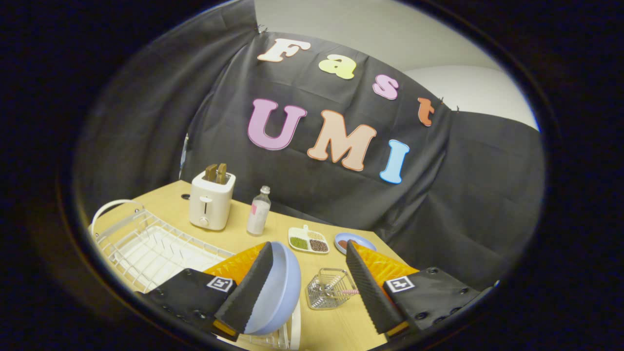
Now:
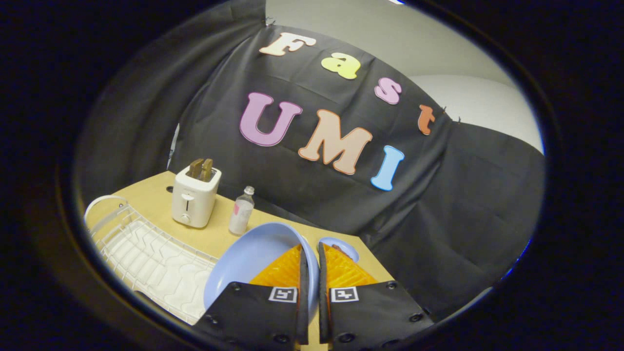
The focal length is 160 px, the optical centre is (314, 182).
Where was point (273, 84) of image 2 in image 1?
[275, 89]
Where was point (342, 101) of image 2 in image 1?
[343, 100]
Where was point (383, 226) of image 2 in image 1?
[397, 219]
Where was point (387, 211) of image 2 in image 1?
[399, 204]
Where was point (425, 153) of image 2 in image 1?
[430, 144]
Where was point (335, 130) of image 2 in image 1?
[340, 129]
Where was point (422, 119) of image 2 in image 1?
[422, 111]
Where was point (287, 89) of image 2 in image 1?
[289, 94]
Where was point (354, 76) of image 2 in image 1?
[351, 76]
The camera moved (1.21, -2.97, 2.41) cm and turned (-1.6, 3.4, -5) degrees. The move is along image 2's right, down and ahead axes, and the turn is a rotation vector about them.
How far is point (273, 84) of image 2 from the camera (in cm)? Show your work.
In image 1: (275, 89)
Lens distortion: too large to triangulate
Depth by eye ≈ 69.7 cm
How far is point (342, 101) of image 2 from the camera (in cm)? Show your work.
In image 1: (343, 100)
Lens distortion: too large to triangulate
Depth by eye ≈ 78.0 cm
